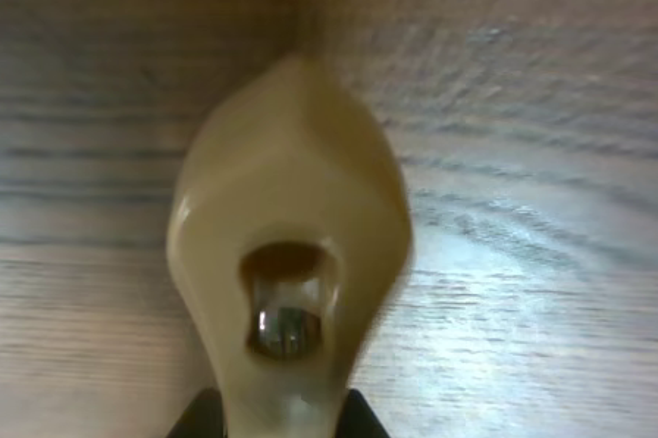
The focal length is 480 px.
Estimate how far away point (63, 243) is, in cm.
9.5
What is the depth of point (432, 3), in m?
0.068
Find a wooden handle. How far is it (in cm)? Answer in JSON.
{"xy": [288, 240], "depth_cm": 7.0}
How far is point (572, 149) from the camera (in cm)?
7.8
